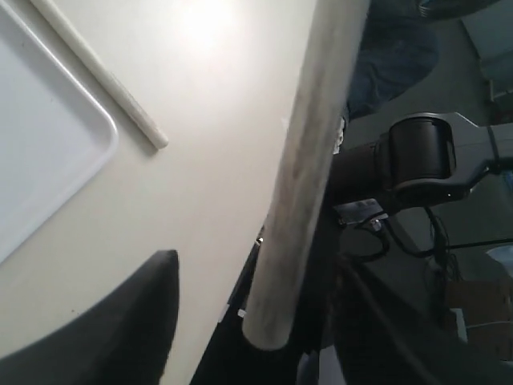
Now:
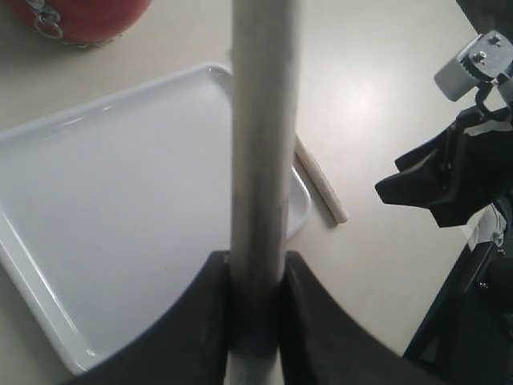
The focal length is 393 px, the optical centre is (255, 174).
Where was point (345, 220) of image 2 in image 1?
[164, 144]
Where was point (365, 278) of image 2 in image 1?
[197, 202]
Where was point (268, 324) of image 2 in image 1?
moved
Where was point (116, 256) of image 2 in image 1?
out of view
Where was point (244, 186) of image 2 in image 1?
moved
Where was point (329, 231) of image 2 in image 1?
[147, 158]
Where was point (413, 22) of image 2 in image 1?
out of view
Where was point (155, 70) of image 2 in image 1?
out of view
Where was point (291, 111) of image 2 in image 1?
moved
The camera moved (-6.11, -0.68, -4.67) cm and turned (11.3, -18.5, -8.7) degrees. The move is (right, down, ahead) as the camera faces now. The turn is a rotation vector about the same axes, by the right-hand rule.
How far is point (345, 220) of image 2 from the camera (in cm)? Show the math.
Same point in image 1: (164, 144)
Lens distortion: small
Without the rotation = (164, 144) rotated by (-11.3, 18.5, 8.7) degrees = (292, 218)
Parallax in x = 292 - 345 = -53 px
Pixels from centre = 292 - 255 = 37 px
Depth = (focal length × move right - pixels from centre × move ahead) / parallax = (393 × (-6.11) - 37 × (-4.67)) / (-53) = (-2401.23 - (-172.79)) / (-53) = -2228.44 / (-53) = 42.0 cm
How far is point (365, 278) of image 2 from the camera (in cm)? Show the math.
Same point in image 1: (197, 202)
Lens distortion: small
Without the rotation = (197, 202) rotated by (-11.3, 18.5, 8.7) degrees = (315, 283)
Parallax in x = 315 - 365 = -50 px
Pixels from centre = 315 - 255 = 60 px
Depth = (focal length × move right - pixels from centre × move ahead) / parallax = (393 × (-6.11) - 60 × (-4.67)) / (-50) = (-2401.23 - (-280.2)) / (-50) = -2121.03 / (-50) = 42.4 cm
